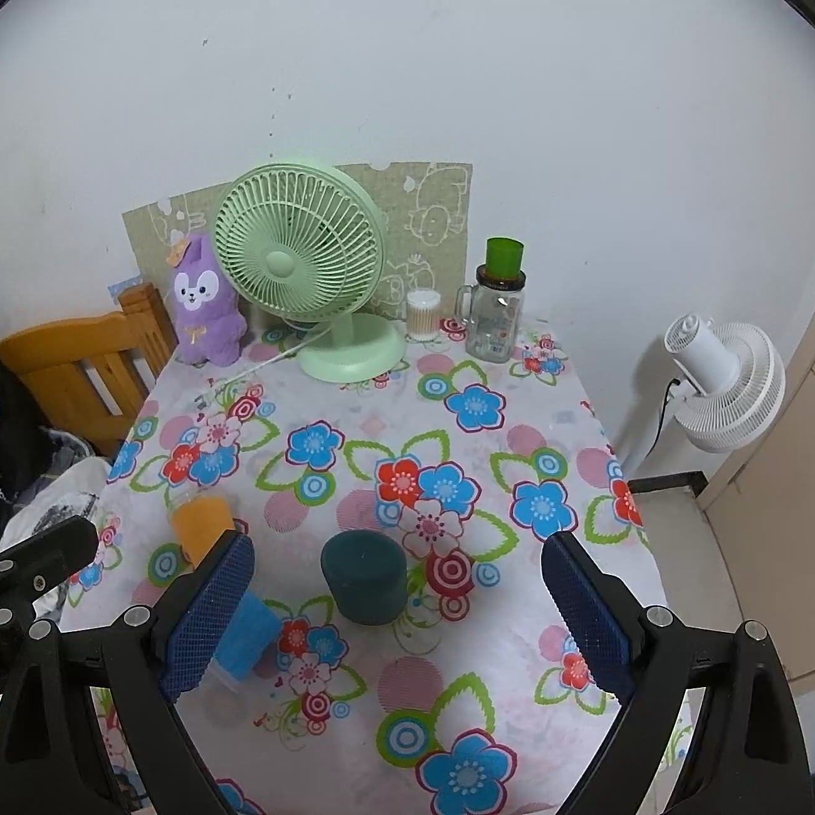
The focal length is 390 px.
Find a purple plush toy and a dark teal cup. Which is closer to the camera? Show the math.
Purple plush toy: at (210, 321), depth: about 55.2 cm
Dark teal cup: at (363, 564), depth: about 26.5 cm
Comparison: 26.5 < 55.2
Closer: dark teal cup
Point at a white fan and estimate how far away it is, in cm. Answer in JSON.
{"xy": [701, 403], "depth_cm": 59.0}
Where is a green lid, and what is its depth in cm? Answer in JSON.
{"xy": [502, 264], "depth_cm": 47.6}
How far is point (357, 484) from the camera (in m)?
0.440
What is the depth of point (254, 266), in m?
0.391
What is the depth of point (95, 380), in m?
0.713
